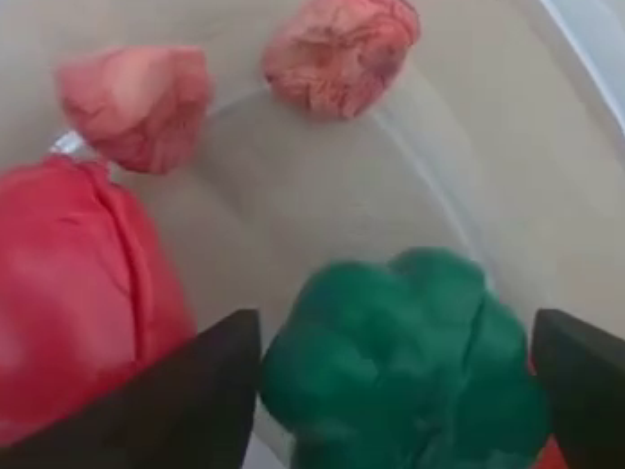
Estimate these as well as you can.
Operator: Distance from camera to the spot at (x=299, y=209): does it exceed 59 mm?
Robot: yes
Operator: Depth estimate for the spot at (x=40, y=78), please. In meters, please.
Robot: approx. 0.13 m
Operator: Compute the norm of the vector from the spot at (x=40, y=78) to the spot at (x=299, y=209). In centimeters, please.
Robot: approx. 6 cm
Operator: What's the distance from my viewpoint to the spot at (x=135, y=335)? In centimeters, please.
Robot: approx. 9 cm
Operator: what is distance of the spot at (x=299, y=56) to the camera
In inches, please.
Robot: approx. 4 in
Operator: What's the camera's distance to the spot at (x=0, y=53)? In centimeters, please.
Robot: approx. 13 cm
